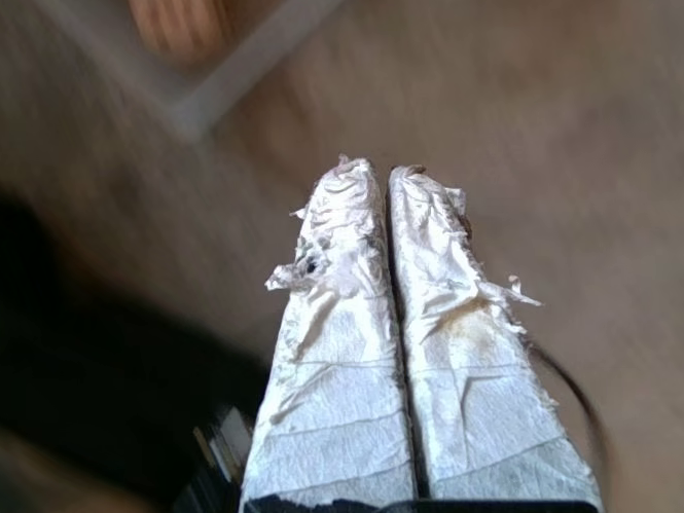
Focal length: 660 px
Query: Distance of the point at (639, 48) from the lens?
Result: 42.2 cm
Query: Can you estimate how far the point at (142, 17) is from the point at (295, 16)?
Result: 9.7 cm
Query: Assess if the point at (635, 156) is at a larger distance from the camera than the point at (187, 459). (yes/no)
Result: Yes
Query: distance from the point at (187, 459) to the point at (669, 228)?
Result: 36.3 cm
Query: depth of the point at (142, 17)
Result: 39.7 cm
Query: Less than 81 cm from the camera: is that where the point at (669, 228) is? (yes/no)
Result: Yes
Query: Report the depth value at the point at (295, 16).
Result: 42.6 cm
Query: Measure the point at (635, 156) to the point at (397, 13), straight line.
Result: 19.0 cm
